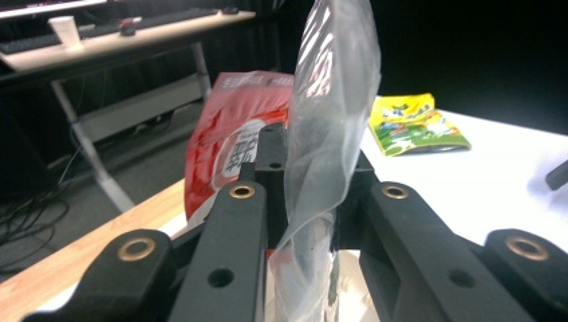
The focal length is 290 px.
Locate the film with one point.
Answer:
[322, 167]

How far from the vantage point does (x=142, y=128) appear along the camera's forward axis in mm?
2065

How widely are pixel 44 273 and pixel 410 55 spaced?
102.5 centimetres

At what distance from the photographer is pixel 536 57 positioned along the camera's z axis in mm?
622

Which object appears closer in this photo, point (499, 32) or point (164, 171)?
point (499, 32)

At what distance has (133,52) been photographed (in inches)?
39.77

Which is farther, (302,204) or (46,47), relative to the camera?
(46,47)

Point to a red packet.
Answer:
(228,141)

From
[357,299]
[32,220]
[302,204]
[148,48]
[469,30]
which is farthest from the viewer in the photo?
[32,220]

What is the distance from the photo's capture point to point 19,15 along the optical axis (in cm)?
113.3

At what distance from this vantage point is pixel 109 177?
1.574 meters

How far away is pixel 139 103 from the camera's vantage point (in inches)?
63.68

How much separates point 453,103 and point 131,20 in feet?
4.629

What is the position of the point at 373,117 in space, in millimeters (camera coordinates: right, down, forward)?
(178, -85, 572)

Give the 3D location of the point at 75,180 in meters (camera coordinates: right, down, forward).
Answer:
(-1.183, 0.114, 1.645)

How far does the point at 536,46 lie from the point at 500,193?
443mm

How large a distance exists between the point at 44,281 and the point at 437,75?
3.190 ft

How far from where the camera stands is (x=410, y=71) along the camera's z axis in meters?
0.938

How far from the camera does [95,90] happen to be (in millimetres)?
1696
